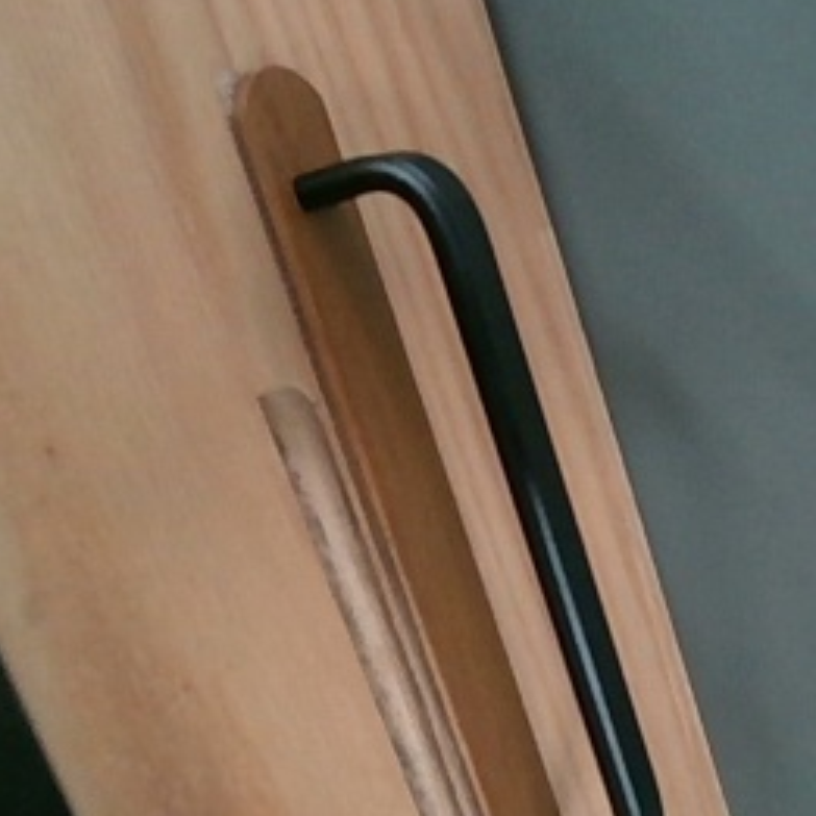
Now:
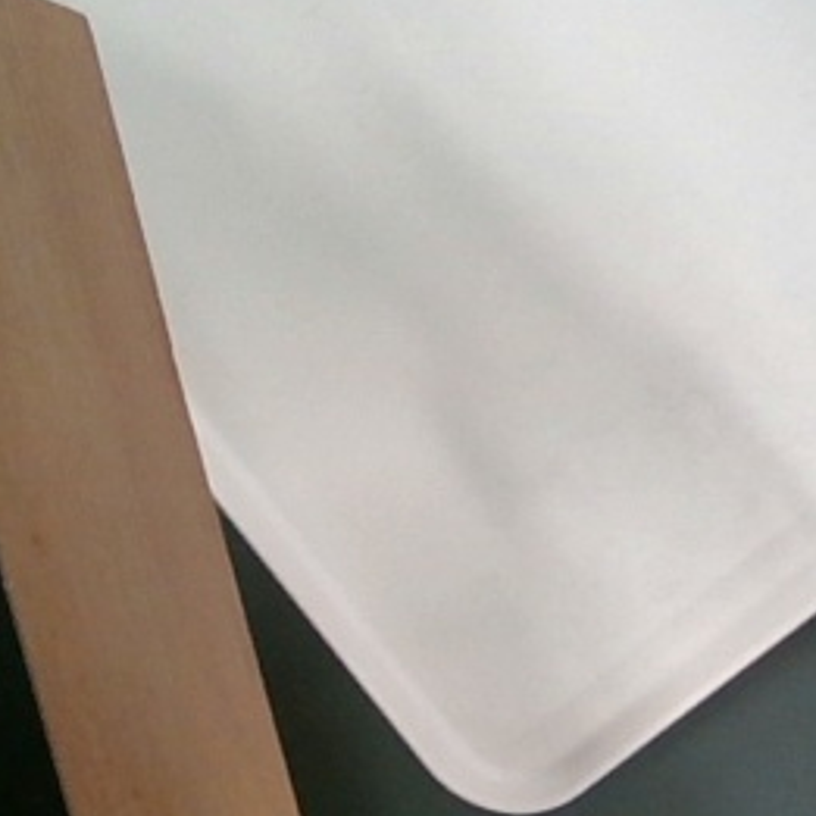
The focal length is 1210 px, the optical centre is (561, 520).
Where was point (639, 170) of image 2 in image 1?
out of view
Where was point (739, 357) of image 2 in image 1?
out of view
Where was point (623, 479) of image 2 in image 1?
out of view
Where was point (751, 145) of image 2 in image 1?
out of view
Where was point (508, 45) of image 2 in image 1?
out of view
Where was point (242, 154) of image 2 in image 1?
out of view
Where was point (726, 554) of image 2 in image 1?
out of view
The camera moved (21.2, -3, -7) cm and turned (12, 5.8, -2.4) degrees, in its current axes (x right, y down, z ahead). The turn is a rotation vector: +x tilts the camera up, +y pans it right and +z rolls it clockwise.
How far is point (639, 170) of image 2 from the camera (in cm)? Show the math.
In image 1: out of view, so can't triangulate
Depth ~ 34.4 cm
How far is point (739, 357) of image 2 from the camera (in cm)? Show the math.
In image 1: out of view, so can't triangulate
Depth ~ 34.4 cm
